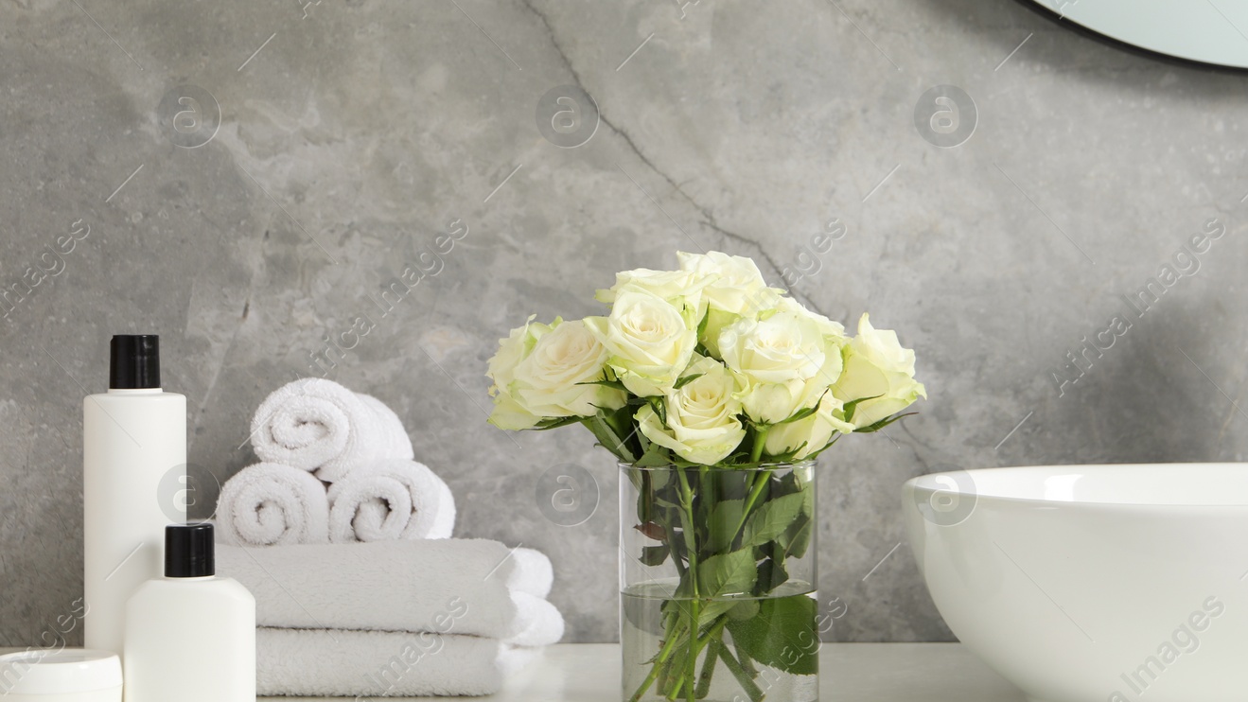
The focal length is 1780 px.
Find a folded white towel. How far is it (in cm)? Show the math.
Location: (390, 584)
Opposite edges: (217, 569), (537, 587)
Size in pixels = sqrt((537 - 217)^2 + (587 - 569)^2) = 321 px
Actual size ≈ 24.8 cm
Depth = focal length * actual size / size in pixels = 1780 * 24.8 / 321 = 137.5 cm
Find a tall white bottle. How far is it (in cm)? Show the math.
Location: (128, 485)
Opposite edges: (110, 649), (146, 334)
Size in pixels = sqrt((146 - 110)^2 + (649 - 334)^2) = 317 px
Actual size ≈ 23.7 cm
Depth = focal length * actual size / size in pixels = 1780 * 23.7 / 317 = 133.1 cm
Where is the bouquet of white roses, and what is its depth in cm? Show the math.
Location: (711, 444)
Opposite edges: (671, 271), (762, 693)
Size in pixels = sqrt((762 - 671)^2 + (693 - 271)^2) = 432 px
Actual size ≈ 30.8 cm
Depth = focal length * actual size / size in pixels = 1780 * 30.8 / 432 = 126.9 cm
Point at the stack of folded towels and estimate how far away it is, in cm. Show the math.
Location: (368, 561)
Opposite edges: (254, 447), (499, 689)
Size in pixels = sqrt((499 - 254)^2 + (689 - 447)^2) = 344 px
Actual size ≈ 27.0 cm
Depth = focal length * actual size / size in pixels = 1780 * 27.0 / 344 = 139.7 cm
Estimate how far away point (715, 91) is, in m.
1.642
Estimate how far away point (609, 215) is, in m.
1.637
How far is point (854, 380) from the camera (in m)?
1.281
